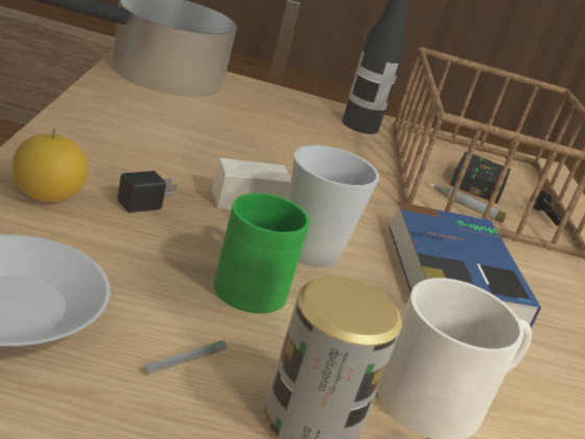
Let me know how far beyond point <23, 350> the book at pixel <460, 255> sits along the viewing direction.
8.7 inches
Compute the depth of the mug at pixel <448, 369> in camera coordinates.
20.8 inches
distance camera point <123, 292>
24.7 inches
